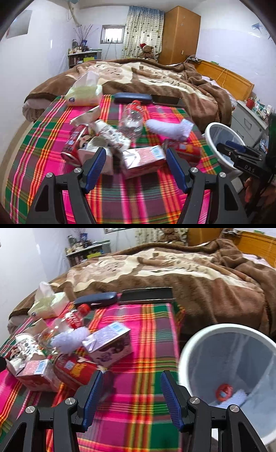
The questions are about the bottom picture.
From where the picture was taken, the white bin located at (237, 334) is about 25 cm away.
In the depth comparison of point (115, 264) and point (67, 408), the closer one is point (67, 408).
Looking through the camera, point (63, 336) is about 17 cm away.
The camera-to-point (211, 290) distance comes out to 53 cm.
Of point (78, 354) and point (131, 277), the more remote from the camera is point (131, 277).
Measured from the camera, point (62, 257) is 182 cm away.
